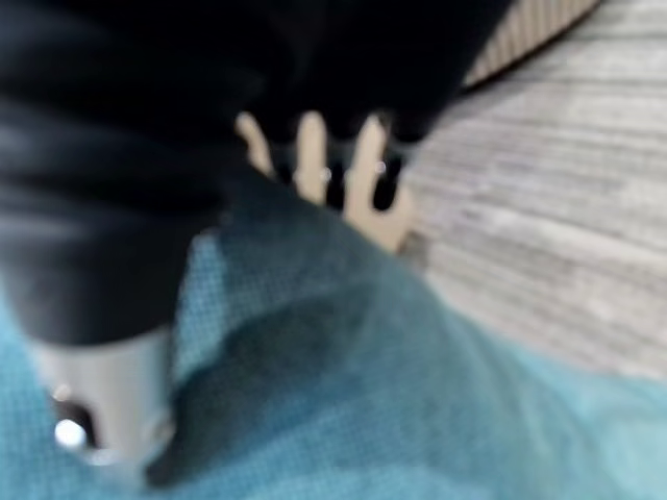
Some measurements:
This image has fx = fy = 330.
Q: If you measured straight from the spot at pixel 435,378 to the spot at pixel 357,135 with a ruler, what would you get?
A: 8.5 centimeters
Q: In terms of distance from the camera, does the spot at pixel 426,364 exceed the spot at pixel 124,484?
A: Yes
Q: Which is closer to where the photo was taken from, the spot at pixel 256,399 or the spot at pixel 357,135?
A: The spot at pixel 256,399
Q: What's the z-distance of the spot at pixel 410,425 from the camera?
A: 9.6 centimeters
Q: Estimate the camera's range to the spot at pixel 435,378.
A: 10.6 centimeters
